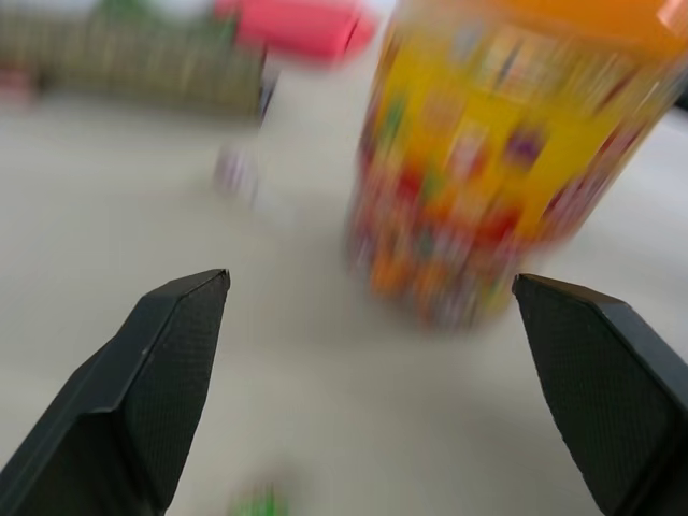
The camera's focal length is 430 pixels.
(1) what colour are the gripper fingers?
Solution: The gripper fingers are black.
(2) Quick one: the point at 124,489 nearer the lens than the point at 533,92? (Y/N)
Solution: Y
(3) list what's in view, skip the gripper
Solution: candy jar, green-brown box-like item, pinkish-red item, small whitish-purple item, bright green bit, pale surface
(4) What is the distance between the camera and the point at 618,89?
Solution: approximately 5.3in
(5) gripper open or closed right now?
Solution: open
